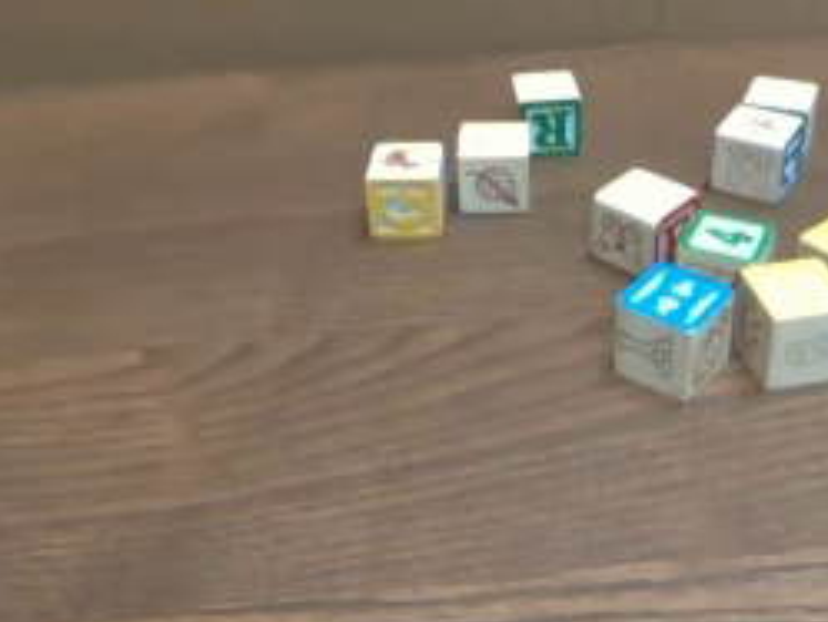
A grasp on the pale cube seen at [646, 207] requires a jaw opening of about 34 millimetres.
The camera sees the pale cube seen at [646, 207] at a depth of 415 millimetres.
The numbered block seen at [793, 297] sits 359 millimetres from the camera.
